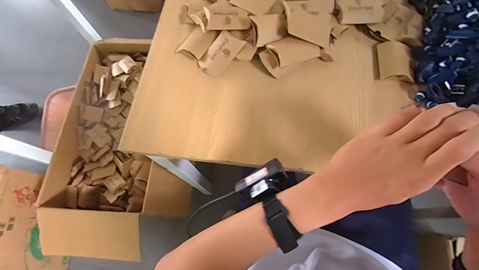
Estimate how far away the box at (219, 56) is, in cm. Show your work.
Opposite edges: (234, 37), (205, 73)
True span ≈ 8.7 cm
Span in pixels = √((234 − 205)² + (73 − 37)²) = 46 px
Focal length ≈ 230 px
Distance = focal length × true span ÷ span in pixels = 230 × 8.7 ÷ 46 = 43.5 cm
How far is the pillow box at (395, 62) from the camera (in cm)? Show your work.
Opposite edges: (397, 41), (397, 79)
True span ≈ 7.0 cm
Span in pixels = 79 − 41 = 38 px
Distance = focal length × true span ÷ span in pixels = 230 × 7.0 ÷ 38 = 42.4 cm
